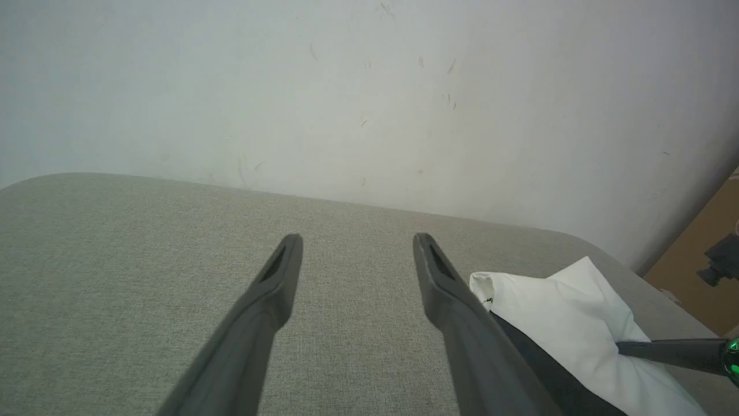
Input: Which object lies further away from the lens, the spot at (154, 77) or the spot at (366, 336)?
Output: The spot at (154, 77)
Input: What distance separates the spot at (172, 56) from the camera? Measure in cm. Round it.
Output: Approx. 46 cm
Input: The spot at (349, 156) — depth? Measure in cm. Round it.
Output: Approx. 60 cm
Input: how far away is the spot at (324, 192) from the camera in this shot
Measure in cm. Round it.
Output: Approx. 63 cm
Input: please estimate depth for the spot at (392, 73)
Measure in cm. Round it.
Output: Approx. 53 cm
